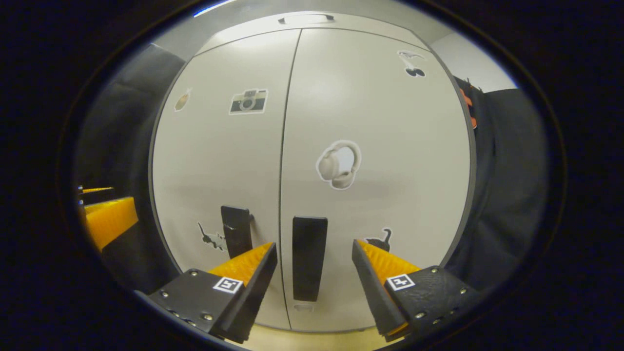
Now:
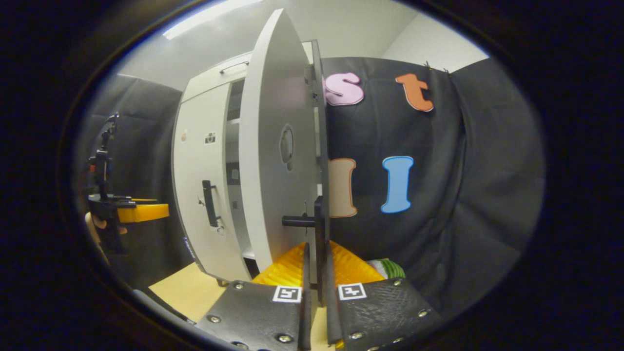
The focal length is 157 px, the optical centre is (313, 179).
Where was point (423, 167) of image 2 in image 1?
hidden
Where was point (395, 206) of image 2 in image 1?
hidden
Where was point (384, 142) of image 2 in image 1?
hidden
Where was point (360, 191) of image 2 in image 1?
hidden
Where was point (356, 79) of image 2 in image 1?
hidden
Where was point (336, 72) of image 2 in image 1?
hidden
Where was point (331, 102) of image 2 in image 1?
hidden
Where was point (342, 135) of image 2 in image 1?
hidden
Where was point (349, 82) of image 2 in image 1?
hidden
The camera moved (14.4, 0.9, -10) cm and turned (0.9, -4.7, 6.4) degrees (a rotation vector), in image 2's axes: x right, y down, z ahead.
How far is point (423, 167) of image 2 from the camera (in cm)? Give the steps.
Match in image 1: hidden, so can't triangulate
Depth by eye: about 53.7 cm
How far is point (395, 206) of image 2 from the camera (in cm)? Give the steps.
Match in image 1: hidden, so can't triangulate
Depth by eye: about 59.2 cm
